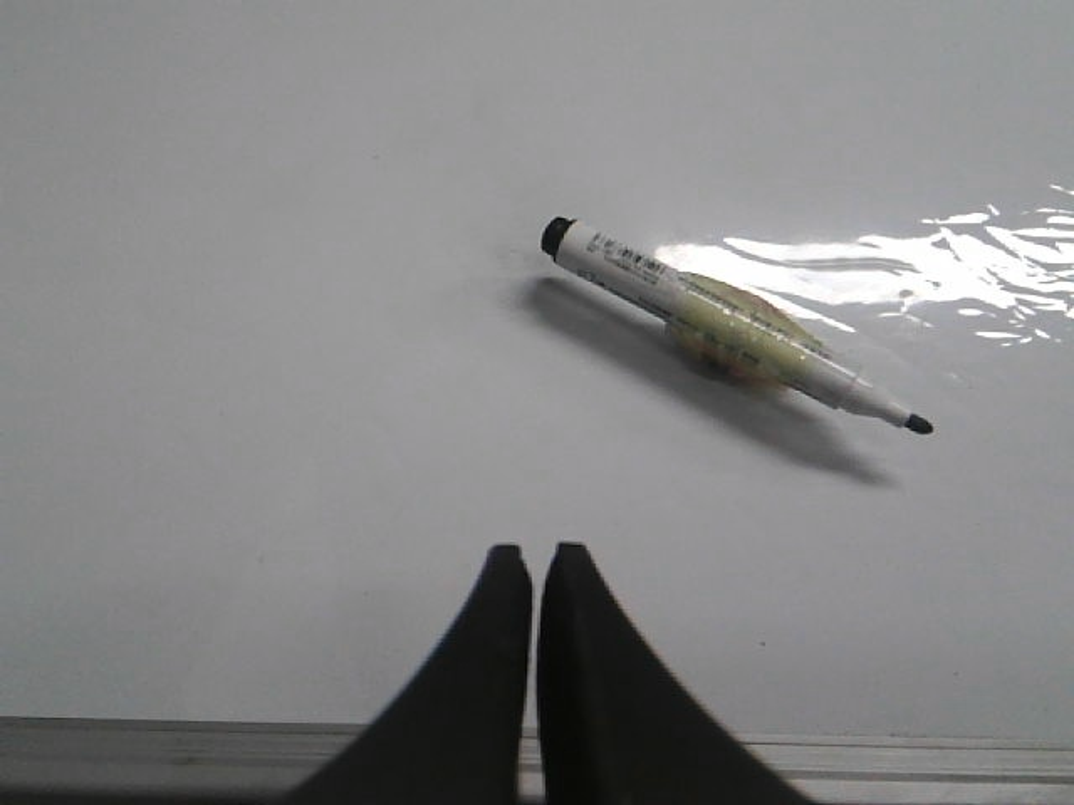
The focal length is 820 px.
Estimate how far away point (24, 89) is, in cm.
31.7
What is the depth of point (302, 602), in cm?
24.6
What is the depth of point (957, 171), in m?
0.300
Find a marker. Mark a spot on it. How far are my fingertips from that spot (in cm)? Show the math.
Where the fingertips would meet: pixel (535, 604), depth ≈ 11.6 cm
Marker: pixel (725, 326), depth ≈ 25.2 cm
Forward = object depth − fingertip depth = 25.2 − 11.6 = 13.6 cm
Right of the fingertips ≈ 5.7 cm
Down from the fingertips ≈ -4.6 cm
Straight-line distance = √(forward² + right² + down²) = √(13.6² + 5.7² + (-4.6)²) = 15.4 cm
